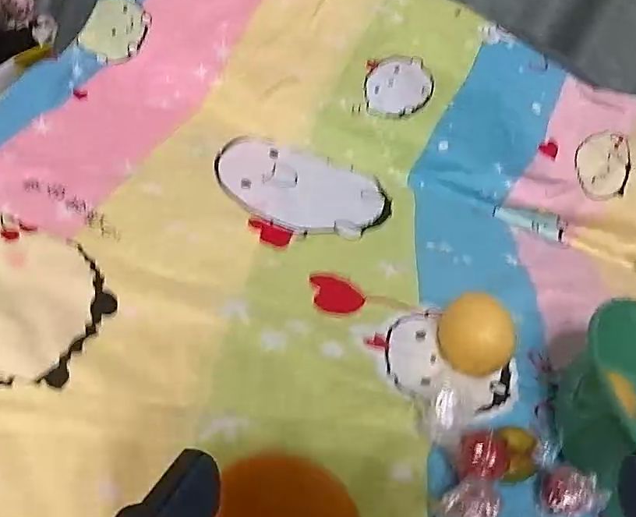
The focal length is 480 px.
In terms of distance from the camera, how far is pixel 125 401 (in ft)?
0.72

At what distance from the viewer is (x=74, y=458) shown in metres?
0.19

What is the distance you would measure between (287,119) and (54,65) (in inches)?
10.64

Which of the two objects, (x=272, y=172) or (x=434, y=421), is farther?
(x=272, y=172)

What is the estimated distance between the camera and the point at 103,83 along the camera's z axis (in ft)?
1.49

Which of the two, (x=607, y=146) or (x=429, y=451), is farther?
(x=607, y=146)

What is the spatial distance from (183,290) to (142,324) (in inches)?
1.50

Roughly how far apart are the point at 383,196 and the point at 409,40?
19.3 centimetres

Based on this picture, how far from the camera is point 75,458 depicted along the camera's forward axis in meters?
0.19

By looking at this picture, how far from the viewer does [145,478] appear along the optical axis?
0.632 ft

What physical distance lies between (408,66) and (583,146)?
236 millimetres

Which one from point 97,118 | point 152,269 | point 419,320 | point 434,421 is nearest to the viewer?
point 434,421

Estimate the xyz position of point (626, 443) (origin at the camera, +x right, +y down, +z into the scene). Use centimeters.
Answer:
(16.3, 9.8, 20.4)

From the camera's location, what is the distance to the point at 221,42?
1.605 ft

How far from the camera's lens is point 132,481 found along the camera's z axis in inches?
7.45

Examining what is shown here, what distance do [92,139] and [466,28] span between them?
42.5cm

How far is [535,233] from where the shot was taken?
1.781 feet

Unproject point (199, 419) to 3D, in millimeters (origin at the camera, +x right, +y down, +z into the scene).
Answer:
(-62, 77, 226)

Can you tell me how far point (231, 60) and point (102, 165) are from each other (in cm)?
20.9

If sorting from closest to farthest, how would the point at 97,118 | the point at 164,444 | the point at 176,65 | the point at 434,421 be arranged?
the point at 164,444 < the point at 434,421 < the point at 97,118 < the point at 176,65

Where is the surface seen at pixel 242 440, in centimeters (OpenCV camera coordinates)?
(-4.0, 8.8, 22.3)

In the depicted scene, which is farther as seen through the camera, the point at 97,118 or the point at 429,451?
the point at 97,118

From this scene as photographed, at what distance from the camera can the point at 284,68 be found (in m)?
0.50
